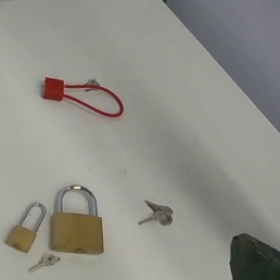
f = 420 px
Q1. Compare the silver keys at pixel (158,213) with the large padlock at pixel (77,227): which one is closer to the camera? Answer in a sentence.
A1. Of the large padlock at pixel (77,227) and the silver keys at pixel (158,213), the one nearer the lens is the large padlock.

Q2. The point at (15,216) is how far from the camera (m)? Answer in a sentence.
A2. The point at (15,216) sits 0.529 m from the camera.

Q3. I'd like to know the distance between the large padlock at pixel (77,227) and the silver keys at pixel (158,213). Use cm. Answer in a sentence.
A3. Going straight from the large padlock at pixel (77,227) to the silver keys at pixel (158,213) covers 13.5 cm.

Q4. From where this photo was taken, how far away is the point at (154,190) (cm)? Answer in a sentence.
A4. The point at (154,190) appears at a camera distance of 64.3 cm.

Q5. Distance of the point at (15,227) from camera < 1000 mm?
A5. yep

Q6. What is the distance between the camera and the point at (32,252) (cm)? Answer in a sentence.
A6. The point at (32,252) is at a depth of 50.6 cm.

